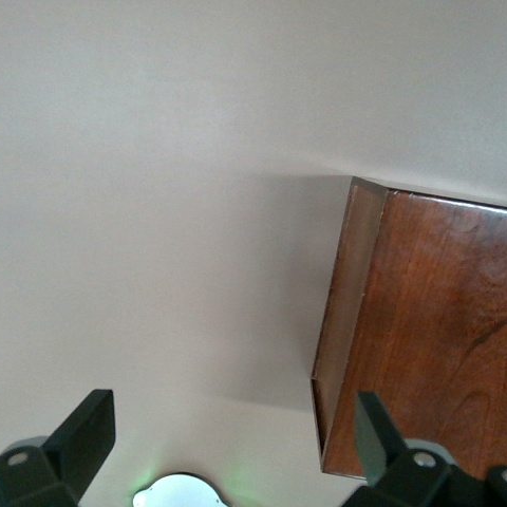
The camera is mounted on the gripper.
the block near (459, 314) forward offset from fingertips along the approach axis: 268 millimetres
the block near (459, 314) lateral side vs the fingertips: right
